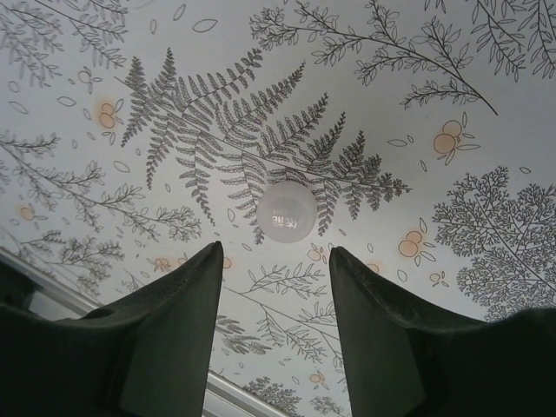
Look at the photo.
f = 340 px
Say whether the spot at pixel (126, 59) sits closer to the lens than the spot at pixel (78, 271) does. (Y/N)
Y.
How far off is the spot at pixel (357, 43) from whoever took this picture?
6.1 inches.
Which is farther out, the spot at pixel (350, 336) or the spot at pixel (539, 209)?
The spot at pixel (539, 209).
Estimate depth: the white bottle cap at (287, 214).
7.6 inches.
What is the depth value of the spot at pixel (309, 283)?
8.2 inches.
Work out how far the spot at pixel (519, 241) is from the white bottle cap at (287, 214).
4.9 inches.
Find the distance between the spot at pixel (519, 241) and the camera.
7.0 inches.
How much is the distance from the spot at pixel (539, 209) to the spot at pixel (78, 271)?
11.1 inches.
